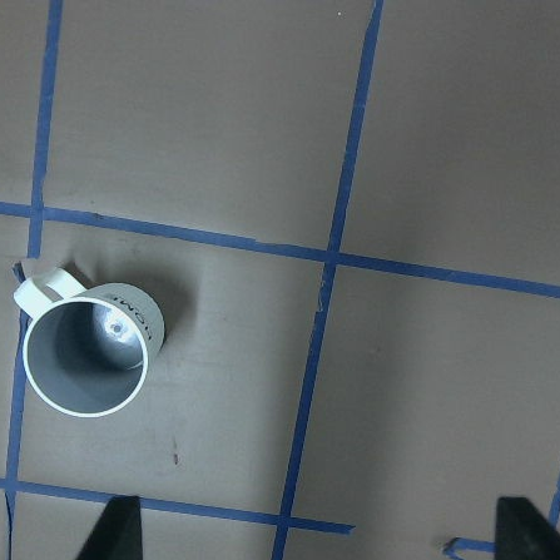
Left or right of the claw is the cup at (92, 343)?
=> left
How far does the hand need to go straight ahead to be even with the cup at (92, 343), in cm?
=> 32.4
